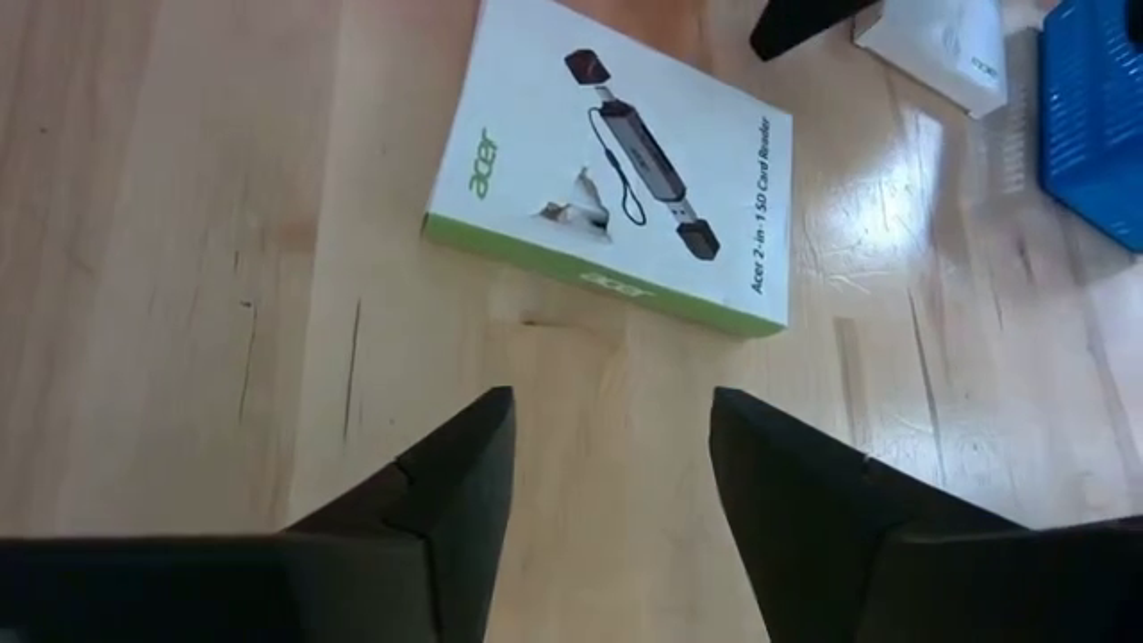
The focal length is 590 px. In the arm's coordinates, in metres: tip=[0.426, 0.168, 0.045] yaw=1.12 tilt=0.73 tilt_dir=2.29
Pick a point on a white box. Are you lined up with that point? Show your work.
White box: at (938, 36)
Going straight down, the gripper lands at: (540, 440)
Error right in the image ≈ 0.183 m
Error up in the image ≈ 0.186 m
Image right, in the arm's axes = (cos(yaw), sin(yaw)) = (cos(1.12), sin(1.12)) = (0.436, 0.900)
Image up, in the arm's axes = (-sin(yaw), cos(yaw)) = (-0.900, 0.436)
Move = error right × image right + error up × image up = 0.183 × (0.436, 0.900) + 0.186 × (-0.900, 0.436) = (-0.088, 0.246) m
New position = tip + move = (0.426, 0.168) + (-0.088, 0.246) = (0.338, 0.414) m
Distance to move = √((-0.088)² + 0.246²) = 0.261 m
Lined up (within 0.02 m)? 0.261 ≥ 0.02, so no
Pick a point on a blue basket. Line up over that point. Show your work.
Blue basket: at (1090, 54)
Going straight down, the gripper lands at: (540, 440)
Error right in the image ≈ 0.279 m
Error up in the image ≈ 0.199 m
Image right, in the arm's axes = (cos(yaw), sin(yaw)) = (cos(1.12), sin(1.12)) = (0.436, 0.900)
Image up, in the arm's axes = (-sin(yaw), cos(yaw)) = (-0.900, 0.436)
Move = error right × image right + error up × image up = 0.279 × (0.436, 0.900) + 0.199 × (-0.900, 0.436) = (-0.057, 0.338) m
New position = tip + move = (0.426, 0.168) + (-0.057, 0.338) = (0.369, 0.506) m
Distance to move = √((-0.057)² + 0.338²) = 0.343 m
Lined up before moving (within 0.02 m)? 0.343 ≥ 0.02, so no
